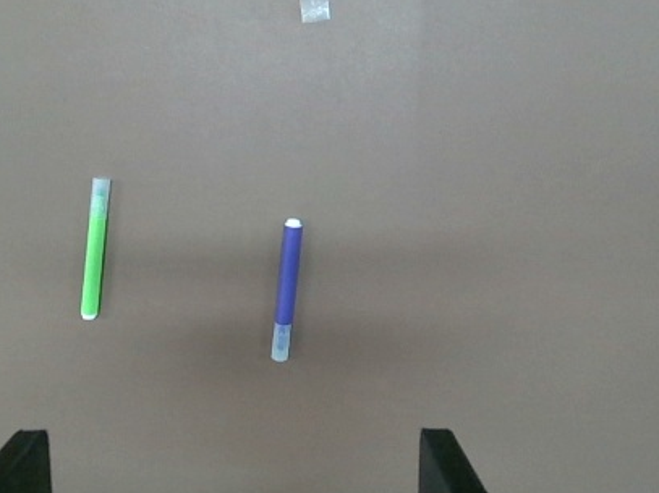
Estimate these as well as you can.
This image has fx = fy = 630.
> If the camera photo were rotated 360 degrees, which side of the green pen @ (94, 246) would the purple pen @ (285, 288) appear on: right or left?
right
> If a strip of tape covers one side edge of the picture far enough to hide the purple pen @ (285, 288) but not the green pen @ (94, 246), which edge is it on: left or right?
right
